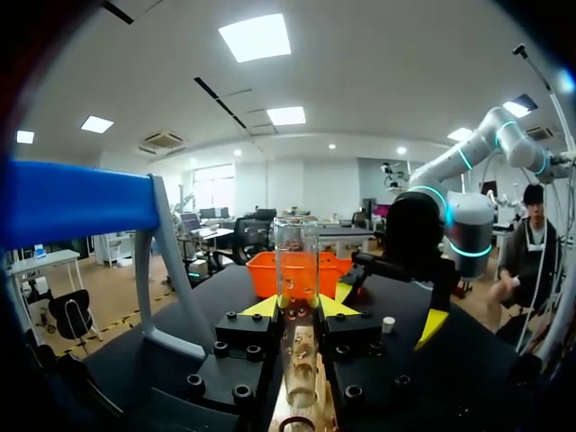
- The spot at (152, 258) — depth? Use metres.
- 3.335 m
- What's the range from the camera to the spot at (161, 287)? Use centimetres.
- 202.5 cm
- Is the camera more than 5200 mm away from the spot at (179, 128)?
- no
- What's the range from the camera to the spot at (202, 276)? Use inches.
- 89.9 in
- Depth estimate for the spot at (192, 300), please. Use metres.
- 0.207 m
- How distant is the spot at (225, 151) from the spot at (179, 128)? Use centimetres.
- 156.3 cm
